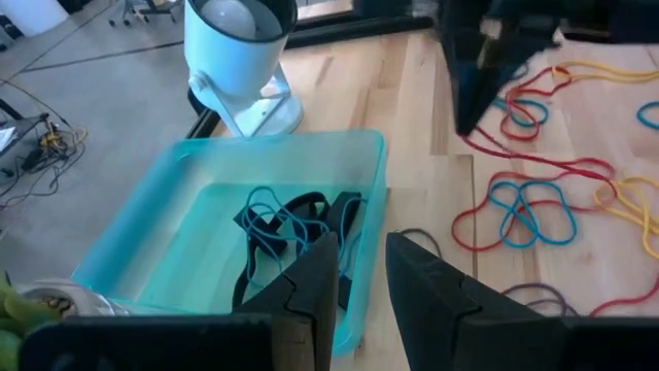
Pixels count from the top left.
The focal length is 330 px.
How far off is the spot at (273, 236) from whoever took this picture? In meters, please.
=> Approximately 0.30 meters
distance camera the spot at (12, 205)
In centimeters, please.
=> Approximately 215 centimeters
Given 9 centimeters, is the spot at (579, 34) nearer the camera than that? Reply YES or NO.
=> NO
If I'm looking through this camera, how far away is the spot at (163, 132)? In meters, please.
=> Approximately 2.24 meters
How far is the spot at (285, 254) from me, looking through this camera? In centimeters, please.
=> Approximately 32 centimeters
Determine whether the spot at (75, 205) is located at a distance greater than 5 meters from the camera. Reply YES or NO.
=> NO
